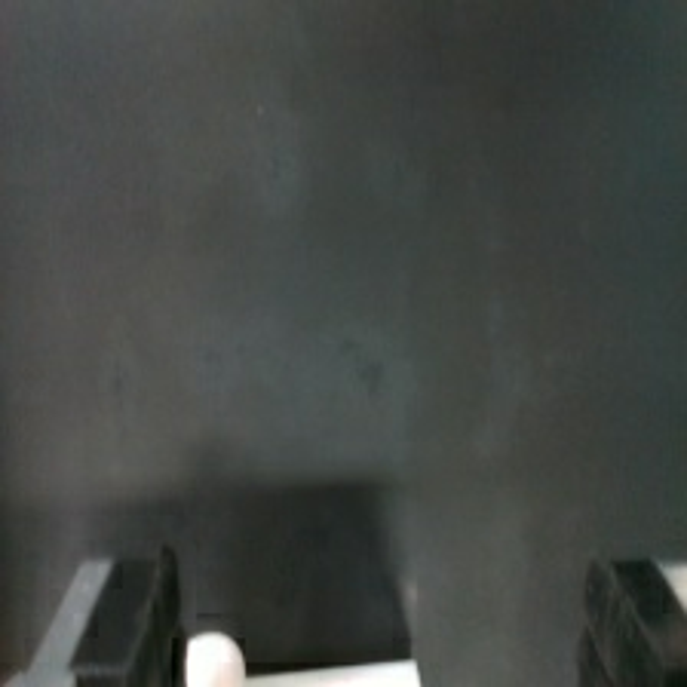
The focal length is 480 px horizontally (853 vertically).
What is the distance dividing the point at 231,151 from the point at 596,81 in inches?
3.78

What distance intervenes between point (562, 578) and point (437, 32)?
0.099m

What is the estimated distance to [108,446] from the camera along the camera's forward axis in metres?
0.131

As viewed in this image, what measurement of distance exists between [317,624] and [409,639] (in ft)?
0.092

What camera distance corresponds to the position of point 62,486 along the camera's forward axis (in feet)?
0.432

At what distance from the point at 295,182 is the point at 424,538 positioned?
6.9cm

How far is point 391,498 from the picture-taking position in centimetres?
14.0

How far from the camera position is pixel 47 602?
0.136 metres

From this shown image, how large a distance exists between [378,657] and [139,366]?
84mm

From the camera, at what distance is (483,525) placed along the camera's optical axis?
0.144 metres

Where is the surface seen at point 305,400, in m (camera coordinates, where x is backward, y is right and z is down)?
(-0.134, -0.012, 0.010)

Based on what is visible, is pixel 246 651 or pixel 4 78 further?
pixel 246 651

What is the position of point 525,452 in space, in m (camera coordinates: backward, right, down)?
(-0.142, 0.052, 0.019)

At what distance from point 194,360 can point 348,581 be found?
0.057m

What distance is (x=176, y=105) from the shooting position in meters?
0.121

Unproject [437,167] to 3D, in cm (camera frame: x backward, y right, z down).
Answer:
(-12.8, 2.3, -2.5)

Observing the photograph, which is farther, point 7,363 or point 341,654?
point 341,654

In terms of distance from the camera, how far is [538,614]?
0.150 meters

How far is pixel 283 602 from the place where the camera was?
0.466 feet

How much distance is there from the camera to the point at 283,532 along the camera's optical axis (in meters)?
0.139
